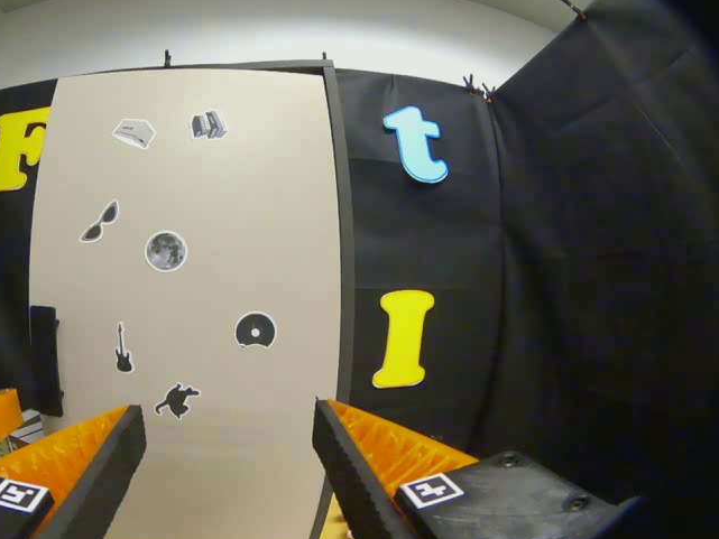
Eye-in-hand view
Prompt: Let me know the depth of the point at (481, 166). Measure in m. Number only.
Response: 1.123

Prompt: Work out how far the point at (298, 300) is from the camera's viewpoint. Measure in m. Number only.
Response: 0.403

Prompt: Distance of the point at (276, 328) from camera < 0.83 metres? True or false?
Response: true

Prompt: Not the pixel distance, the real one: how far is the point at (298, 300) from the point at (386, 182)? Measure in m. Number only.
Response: 0.703

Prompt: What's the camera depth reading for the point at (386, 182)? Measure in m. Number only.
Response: 1.011

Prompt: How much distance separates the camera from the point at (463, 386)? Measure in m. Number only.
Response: 1.096

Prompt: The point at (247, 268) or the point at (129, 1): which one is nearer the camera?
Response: point at (247, 268)

